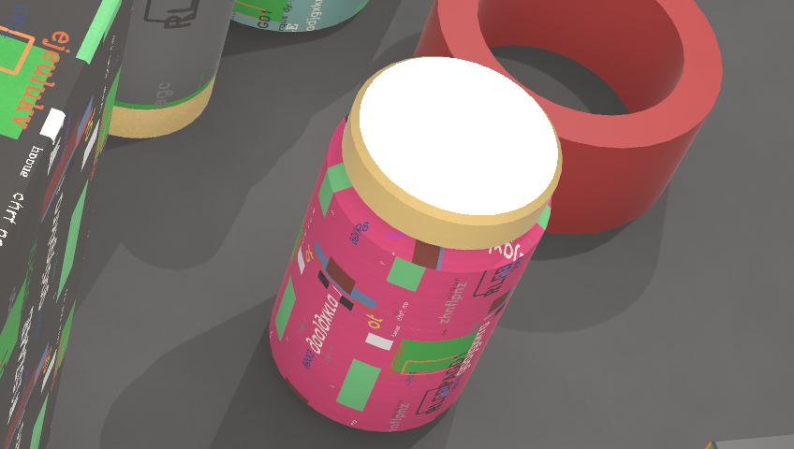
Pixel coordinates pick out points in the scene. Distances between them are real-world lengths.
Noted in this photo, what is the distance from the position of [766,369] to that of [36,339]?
0.294 metres

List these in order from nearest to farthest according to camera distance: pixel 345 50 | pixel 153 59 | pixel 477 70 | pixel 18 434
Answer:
pixel 18 434, pixel 477 70, pixel 153 59, pixel 345 50

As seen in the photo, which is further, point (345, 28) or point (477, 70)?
point (345, 28)

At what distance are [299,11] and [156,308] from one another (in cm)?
13.3

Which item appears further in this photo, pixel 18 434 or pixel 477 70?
pixel 477 70

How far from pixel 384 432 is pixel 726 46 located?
0.803ft

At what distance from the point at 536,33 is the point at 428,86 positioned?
18.6 cm

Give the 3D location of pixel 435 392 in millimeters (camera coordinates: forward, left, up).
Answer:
(550, -12, -51)

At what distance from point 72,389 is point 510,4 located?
0.226 metres

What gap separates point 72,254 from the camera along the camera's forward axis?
43.8 cm

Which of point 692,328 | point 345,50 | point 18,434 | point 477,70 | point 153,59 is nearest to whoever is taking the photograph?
point 18,434

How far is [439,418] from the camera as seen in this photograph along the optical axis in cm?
57.7

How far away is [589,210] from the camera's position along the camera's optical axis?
2.062 feet

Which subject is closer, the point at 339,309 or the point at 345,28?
the point at 339,309

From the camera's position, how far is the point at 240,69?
647mm

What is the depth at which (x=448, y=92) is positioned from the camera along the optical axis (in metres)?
0.510

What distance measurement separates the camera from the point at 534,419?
586mm

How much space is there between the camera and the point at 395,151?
49.1 cm

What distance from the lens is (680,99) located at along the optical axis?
624 millimetres

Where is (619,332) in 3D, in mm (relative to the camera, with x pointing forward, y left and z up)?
(617, -76, -37)

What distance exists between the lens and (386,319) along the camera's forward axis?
0.516 meters

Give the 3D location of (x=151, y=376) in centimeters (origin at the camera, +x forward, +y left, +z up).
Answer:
(56.0, 7.6, -4.7)

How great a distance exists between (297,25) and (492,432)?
172mm
